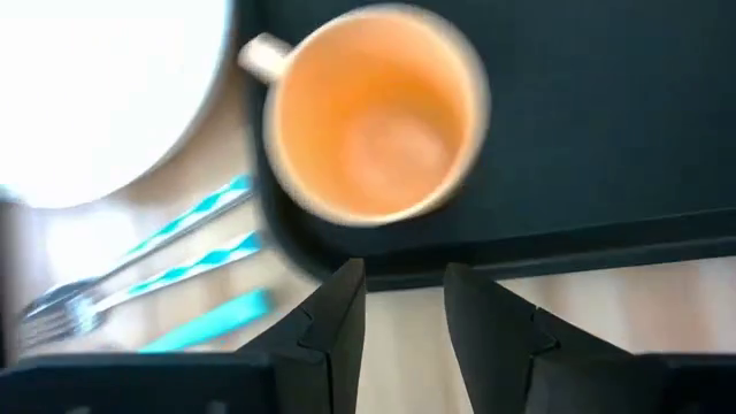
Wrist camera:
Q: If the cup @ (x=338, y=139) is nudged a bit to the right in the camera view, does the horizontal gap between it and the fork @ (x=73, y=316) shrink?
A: no
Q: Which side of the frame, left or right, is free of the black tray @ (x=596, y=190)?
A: left
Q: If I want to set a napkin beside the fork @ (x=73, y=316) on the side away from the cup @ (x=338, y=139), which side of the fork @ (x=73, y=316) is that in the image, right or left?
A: left
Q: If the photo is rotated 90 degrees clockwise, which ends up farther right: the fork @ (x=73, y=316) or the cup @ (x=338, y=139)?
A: the cup
